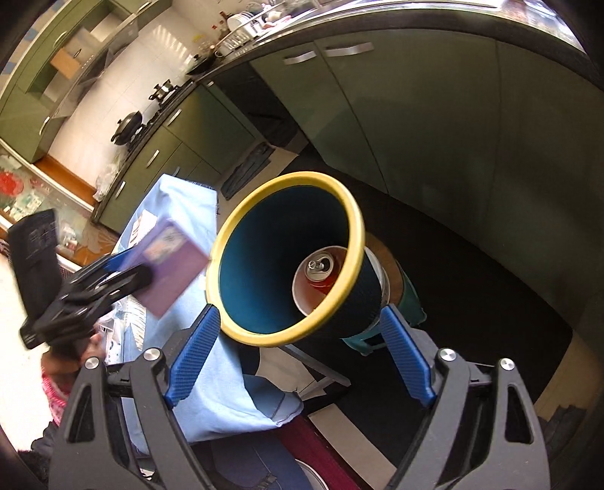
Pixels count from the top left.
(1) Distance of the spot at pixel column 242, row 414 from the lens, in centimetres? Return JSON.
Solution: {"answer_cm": 18.7}
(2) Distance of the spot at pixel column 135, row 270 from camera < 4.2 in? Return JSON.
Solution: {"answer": false}
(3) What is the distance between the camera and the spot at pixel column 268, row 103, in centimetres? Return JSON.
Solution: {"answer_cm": 89.7}
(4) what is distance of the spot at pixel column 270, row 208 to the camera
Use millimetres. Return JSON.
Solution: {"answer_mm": 358}
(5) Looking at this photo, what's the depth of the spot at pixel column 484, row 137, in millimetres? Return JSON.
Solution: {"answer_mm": 287}
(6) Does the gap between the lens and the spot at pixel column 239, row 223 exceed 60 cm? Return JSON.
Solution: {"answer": false}
